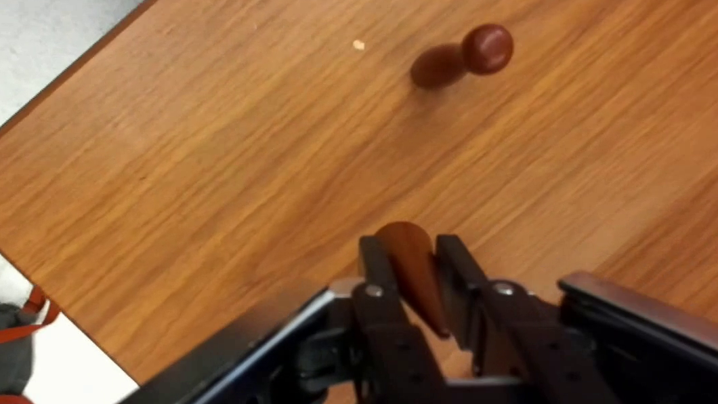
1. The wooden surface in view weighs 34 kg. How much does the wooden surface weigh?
34 kg
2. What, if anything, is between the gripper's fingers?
A reddish-brown, tapered object with a rounded end is between the gripper's fingers.
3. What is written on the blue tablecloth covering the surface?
There's no blue tablecloth; the surface is bare wood grain.
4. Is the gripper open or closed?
The gripper is partly closed, with its fingers on either side of a brown object.
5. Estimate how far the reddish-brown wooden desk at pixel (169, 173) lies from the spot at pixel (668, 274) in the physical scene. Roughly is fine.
Approximately 10 inches
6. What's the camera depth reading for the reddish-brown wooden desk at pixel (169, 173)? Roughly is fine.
Approximately 9 inches
